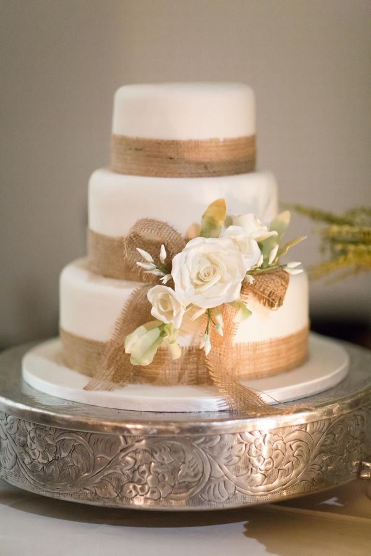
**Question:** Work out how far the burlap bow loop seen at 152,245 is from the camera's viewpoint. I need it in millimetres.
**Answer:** 1204

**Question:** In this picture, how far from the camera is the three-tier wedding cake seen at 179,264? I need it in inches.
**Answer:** 44.7

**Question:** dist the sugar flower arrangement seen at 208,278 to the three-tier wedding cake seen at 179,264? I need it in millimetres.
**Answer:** 32

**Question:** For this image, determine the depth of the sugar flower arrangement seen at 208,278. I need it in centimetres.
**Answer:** 112.7

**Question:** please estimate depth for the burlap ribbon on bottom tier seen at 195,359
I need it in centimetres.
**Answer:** 120.6

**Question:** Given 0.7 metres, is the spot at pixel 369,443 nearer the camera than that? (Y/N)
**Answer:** N

